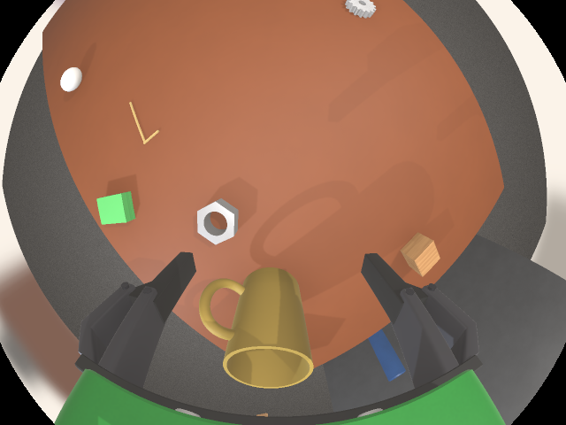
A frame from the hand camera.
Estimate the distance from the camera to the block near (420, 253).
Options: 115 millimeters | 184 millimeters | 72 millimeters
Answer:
184 millimeters
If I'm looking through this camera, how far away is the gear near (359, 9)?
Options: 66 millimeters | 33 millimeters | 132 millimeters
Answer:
132 millimeters
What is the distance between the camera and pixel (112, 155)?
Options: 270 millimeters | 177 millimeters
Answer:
177 millimeters
